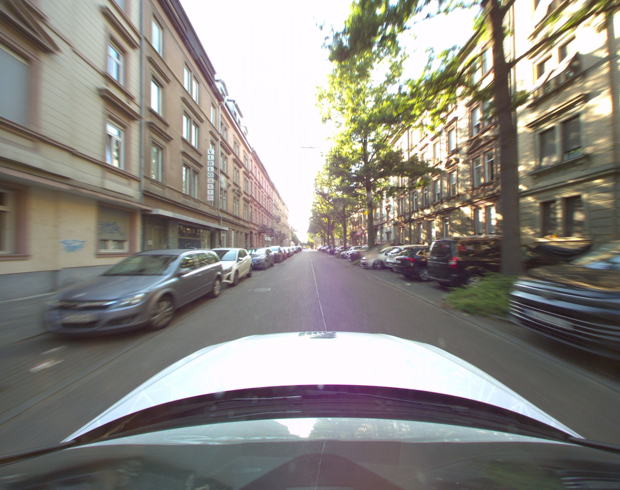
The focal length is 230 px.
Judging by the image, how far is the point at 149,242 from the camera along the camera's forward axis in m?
12.3

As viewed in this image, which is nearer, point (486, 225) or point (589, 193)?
point (589, 193)

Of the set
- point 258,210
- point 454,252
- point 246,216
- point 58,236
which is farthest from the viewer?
point 258,210

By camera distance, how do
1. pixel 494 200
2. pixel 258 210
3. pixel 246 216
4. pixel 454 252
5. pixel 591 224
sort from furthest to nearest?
pixel 258 210
pixel 246 216
pixel 494 200
pixel 591 224
pixel 454 252

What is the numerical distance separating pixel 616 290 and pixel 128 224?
14637mm

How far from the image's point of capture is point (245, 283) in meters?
9.61

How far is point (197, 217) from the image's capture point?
17055mm

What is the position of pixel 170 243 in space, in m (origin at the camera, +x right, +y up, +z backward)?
(-8.48, -0.02, -13.71)

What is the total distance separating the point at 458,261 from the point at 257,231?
33270 millimetres

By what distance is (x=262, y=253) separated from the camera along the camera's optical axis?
16.1 m

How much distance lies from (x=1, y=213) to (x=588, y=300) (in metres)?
13.1

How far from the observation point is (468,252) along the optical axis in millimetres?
7089

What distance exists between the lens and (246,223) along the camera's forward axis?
1194 inches

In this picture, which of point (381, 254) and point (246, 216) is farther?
point (246, 216)

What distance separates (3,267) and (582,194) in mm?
20282

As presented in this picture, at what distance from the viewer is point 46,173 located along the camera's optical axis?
284 inches

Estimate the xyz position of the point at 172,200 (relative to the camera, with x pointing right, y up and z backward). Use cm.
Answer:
(-824, 247, -1344)

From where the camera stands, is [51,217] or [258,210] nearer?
[51,217]

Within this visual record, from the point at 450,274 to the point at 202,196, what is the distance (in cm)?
1750

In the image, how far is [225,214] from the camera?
75.5ft

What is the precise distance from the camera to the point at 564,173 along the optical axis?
34.5ft

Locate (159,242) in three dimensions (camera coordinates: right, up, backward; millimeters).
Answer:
(-8805, 85, -13195)

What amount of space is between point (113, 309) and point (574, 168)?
16.5 metres
